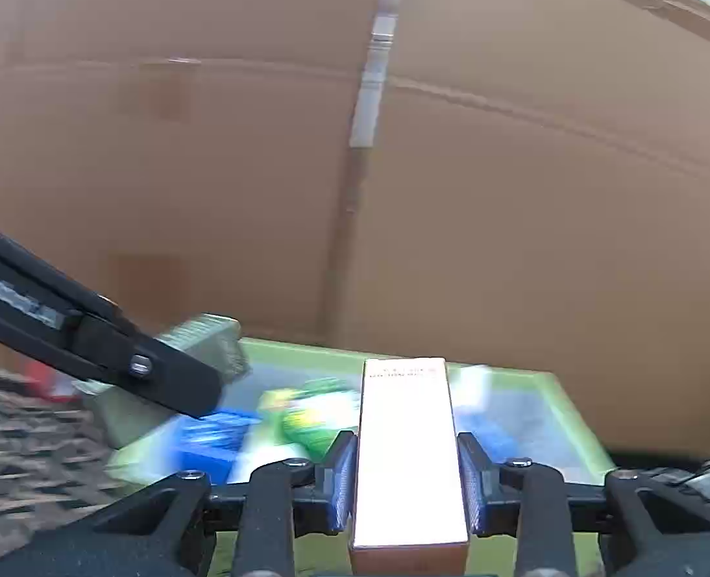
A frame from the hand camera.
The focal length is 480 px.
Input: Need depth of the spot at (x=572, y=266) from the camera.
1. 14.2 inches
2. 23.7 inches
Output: 1
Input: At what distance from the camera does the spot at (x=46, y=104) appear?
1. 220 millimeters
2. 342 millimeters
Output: 2
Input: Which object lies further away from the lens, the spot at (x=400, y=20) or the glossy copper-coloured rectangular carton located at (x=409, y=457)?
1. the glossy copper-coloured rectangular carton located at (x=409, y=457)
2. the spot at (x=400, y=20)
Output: 2
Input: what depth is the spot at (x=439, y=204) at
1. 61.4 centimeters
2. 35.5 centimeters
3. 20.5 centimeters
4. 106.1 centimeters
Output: 2
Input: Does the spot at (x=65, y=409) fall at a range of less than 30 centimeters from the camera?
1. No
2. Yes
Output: 1
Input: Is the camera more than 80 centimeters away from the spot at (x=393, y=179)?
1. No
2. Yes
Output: 1
